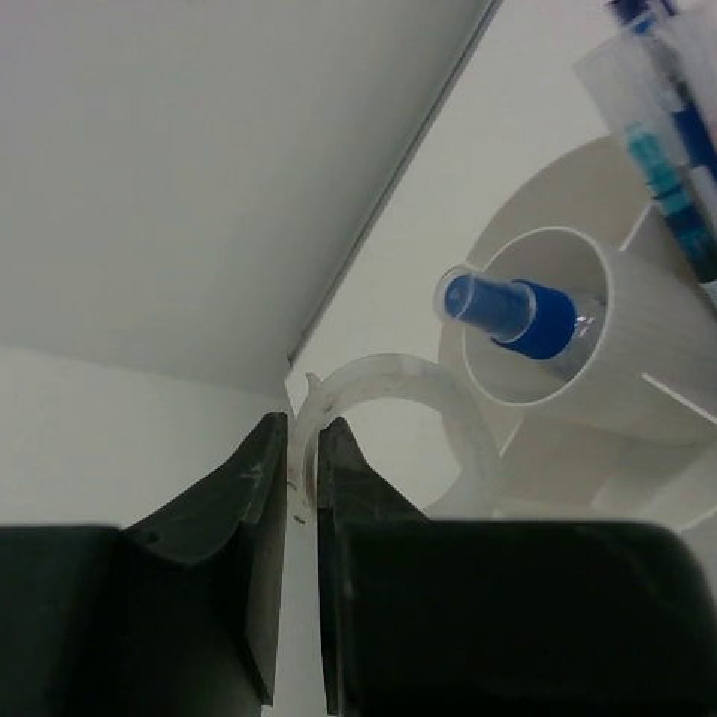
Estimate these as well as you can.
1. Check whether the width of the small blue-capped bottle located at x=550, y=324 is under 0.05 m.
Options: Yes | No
Yes
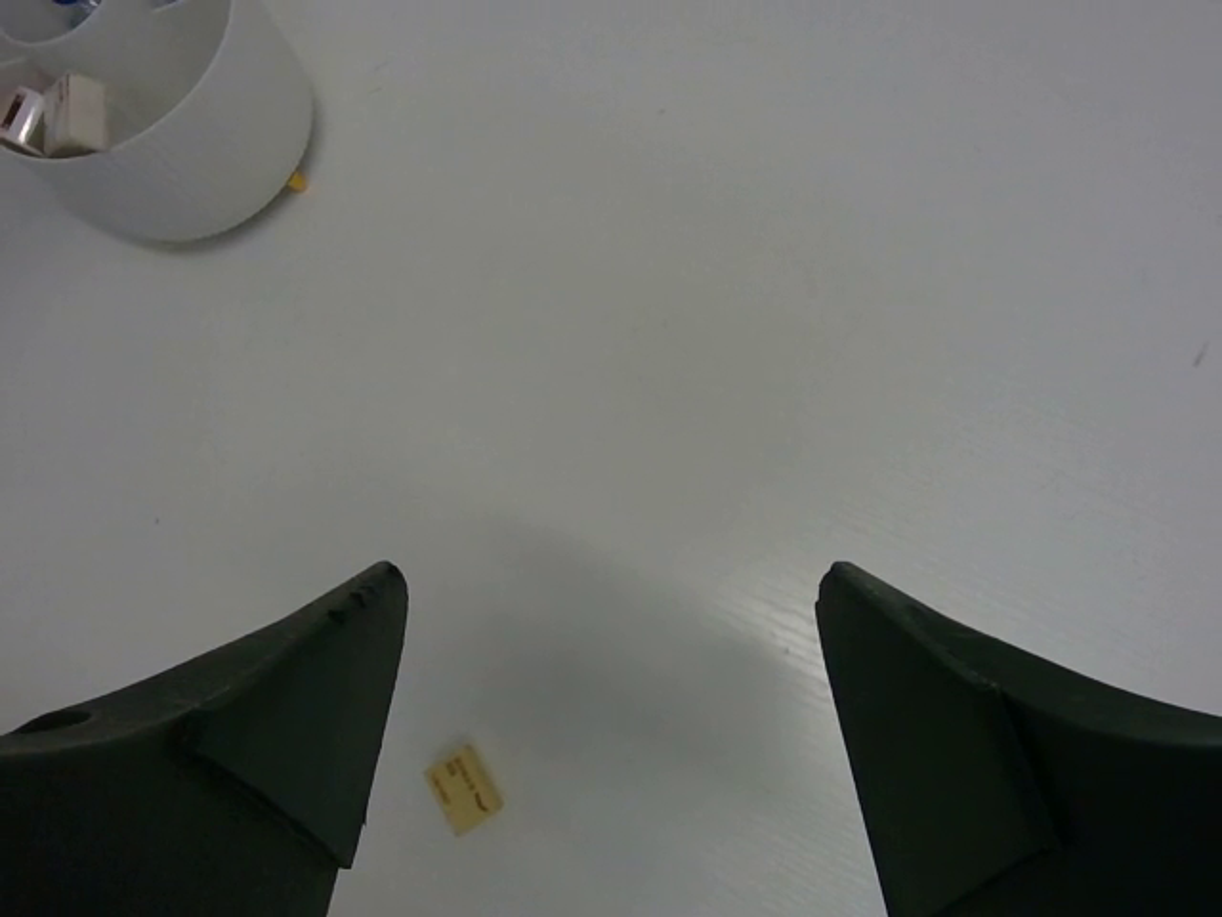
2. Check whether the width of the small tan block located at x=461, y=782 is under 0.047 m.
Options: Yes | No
Yes
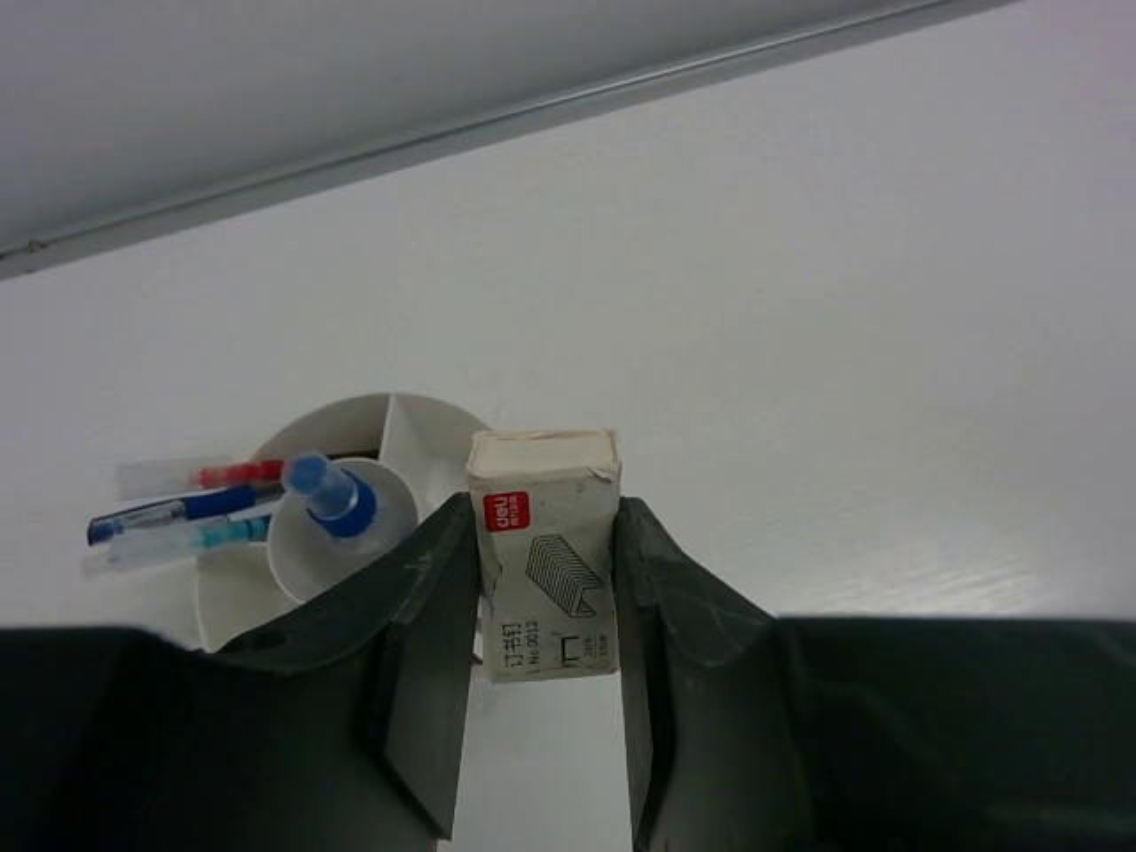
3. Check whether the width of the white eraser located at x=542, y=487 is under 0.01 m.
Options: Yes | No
No
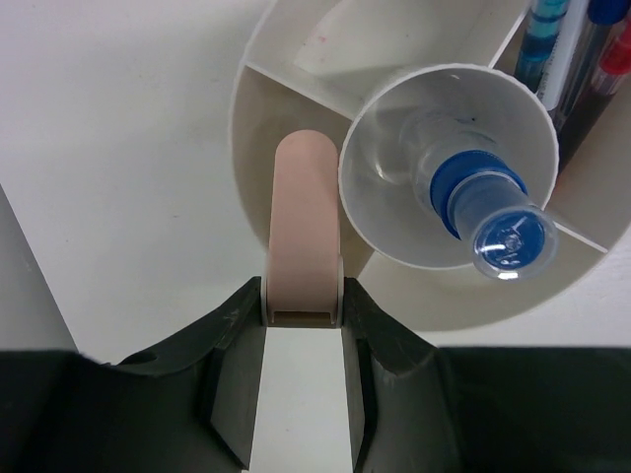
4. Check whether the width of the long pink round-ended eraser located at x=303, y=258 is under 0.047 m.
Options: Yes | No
Yes
